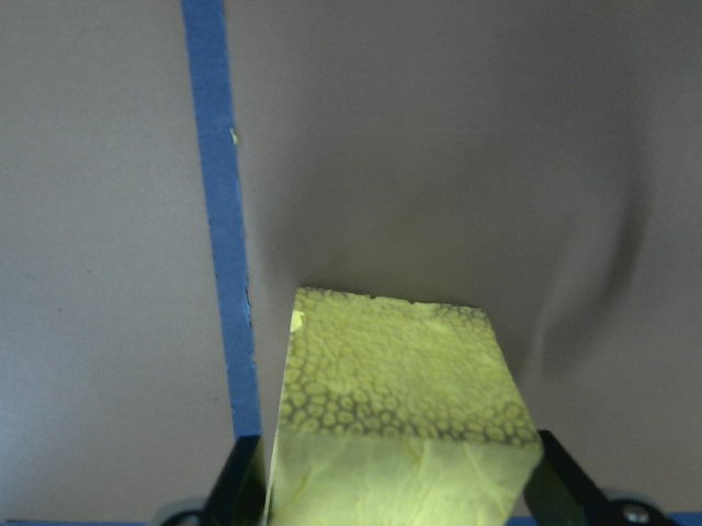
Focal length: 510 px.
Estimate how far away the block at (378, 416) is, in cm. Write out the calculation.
Physical span ≈ 5.7 cm
Edge pixels: (279, 405), (537, 435)
Span in pixels = sqrt((537 - 279)^2 + (435 - 405)^2) = 260 px
Depth = focal length * physical span / span in pixels = 510 * 5.7 / 260 = 11.2 cm
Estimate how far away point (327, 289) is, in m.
0.158
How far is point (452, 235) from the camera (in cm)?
15.1
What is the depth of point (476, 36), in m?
0.126
